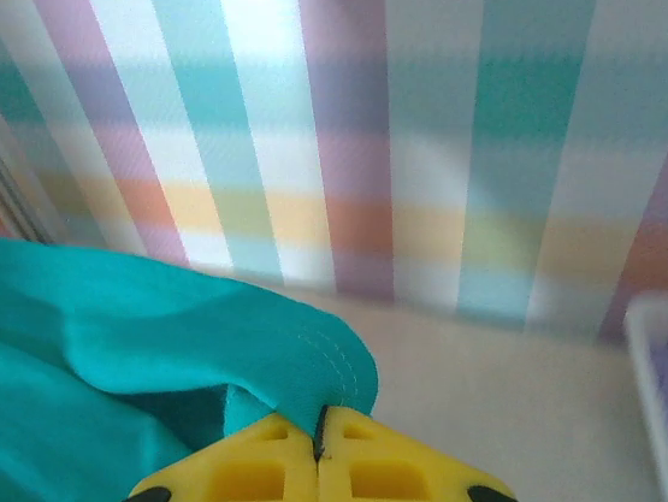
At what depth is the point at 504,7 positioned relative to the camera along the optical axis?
420 millimetres

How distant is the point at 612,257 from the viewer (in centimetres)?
54.1

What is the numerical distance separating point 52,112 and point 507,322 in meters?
0.712

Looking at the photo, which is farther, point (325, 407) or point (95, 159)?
point (95, 159)

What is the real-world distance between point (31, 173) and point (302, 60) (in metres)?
0.556

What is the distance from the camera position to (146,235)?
0.780 metres

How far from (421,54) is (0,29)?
21.80 inches

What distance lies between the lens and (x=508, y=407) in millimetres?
540

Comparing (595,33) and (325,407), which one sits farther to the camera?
(595,33)

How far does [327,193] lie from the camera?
0.607 m

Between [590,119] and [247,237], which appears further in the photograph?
[247,237]

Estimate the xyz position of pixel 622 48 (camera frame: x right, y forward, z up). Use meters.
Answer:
(0.245, 0.414, 0.172)

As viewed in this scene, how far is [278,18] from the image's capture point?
485 mm

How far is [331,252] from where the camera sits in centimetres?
66.9

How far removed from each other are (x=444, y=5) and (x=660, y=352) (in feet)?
1.276

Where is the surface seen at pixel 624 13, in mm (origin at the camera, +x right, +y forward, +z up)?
(236, 398, 193)

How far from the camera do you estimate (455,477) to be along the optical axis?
0.215 feet
